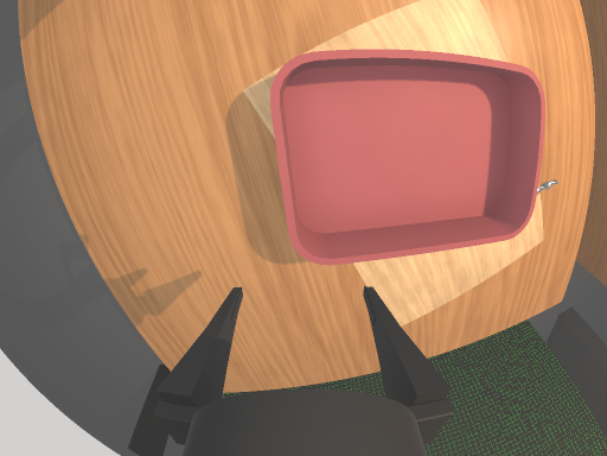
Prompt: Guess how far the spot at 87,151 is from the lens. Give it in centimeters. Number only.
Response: 25.7

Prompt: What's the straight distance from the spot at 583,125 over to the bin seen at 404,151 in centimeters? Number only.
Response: 32.0

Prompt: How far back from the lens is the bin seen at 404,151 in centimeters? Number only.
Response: 26.6

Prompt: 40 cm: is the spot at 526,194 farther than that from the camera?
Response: No.

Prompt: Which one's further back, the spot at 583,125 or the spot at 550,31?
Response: spot at 583,125

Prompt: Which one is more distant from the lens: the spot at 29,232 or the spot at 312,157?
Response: spot at 29,232

